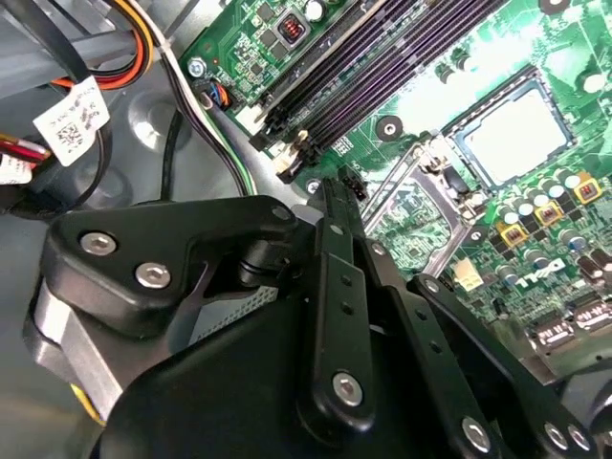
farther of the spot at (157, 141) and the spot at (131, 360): the spot at (157, 141)
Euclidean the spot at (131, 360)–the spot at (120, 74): 0.106 m
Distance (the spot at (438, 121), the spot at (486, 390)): 0.113 m
